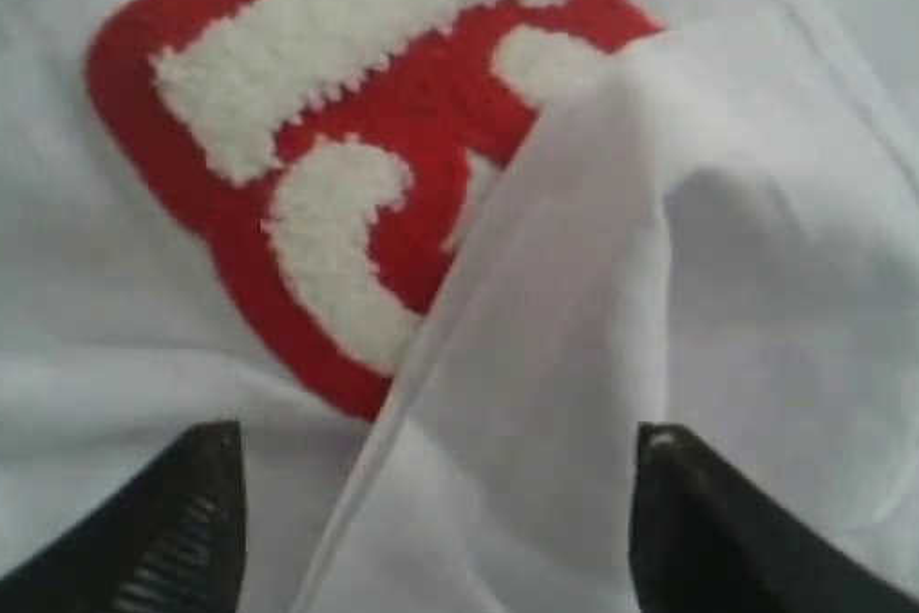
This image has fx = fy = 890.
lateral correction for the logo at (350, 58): left
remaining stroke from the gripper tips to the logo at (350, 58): 41mm
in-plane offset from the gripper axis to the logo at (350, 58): left by 15mm and up by 51mm
